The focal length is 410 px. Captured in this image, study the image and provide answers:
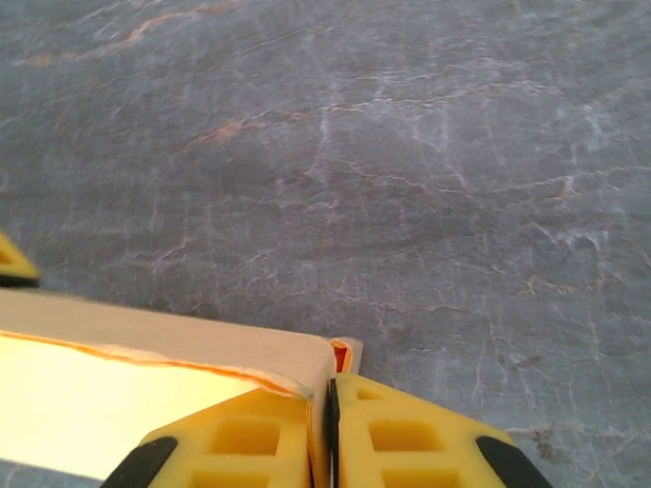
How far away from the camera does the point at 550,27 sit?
239 millimetres

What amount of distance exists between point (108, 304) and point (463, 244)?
0.657 ft

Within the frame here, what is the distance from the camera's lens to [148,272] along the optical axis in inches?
9.31

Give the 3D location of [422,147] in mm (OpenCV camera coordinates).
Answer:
(55, -55, 231)

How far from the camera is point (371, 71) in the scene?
25.0 centimetres

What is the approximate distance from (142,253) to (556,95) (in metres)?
0.252

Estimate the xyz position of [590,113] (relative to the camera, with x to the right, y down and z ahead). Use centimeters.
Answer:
(14.4, -7.1, 22.1)

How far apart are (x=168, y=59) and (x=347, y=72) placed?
125 mm

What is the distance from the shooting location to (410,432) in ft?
0.232

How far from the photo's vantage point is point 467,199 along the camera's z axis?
21.9cm

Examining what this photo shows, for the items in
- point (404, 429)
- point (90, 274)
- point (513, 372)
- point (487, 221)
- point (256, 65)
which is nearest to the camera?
point (404, 429)

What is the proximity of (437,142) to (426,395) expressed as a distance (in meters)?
0.134

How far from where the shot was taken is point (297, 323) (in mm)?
216

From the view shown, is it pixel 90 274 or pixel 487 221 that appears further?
pixel 90 274

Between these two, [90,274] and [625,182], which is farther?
[90,274]

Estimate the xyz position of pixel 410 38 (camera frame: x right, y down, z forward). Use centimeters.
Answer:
(5.3, -12.7, 25.2)

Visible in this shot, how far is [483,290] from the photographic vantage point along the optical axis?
0.674 ft

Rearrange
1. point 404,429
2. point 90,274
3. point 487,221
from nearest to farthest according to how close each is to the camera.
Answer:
point 404,429
point 487,221
point 90,274

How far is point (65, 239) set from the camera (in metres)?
0.251

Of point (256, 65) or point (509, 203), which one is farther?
point (256, 65)

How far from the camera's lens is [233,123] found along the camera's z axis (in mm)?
255

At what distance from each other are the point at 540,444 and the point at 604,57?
0.686 ft

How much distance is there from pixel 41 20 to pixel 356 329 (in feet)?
1.077
